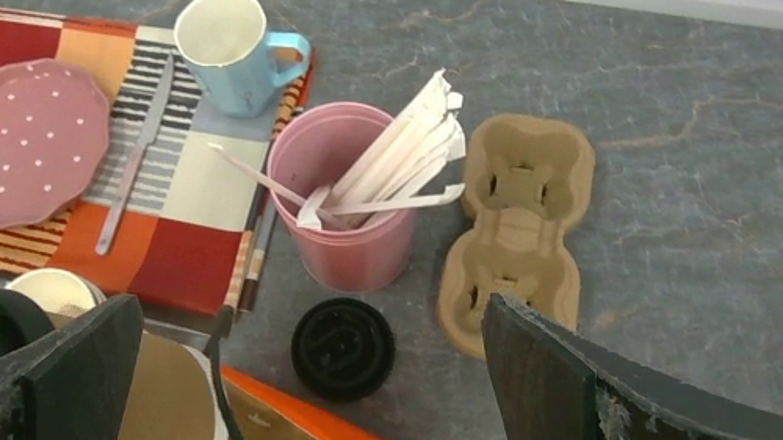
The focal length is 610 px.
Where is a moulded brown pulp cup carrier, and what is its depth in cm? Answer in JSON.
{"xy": [528, 169], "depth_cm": 55.7}
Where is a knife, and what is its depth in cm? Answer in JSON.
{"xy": [149, 133], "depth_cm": 63.5}
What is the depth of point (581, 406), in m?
0.095
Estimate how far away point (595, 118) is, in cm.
59.2
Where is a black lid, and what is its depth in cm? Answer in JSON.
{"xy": [343, 339], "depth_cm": 52.3}
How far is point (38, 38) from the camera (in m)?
0.695
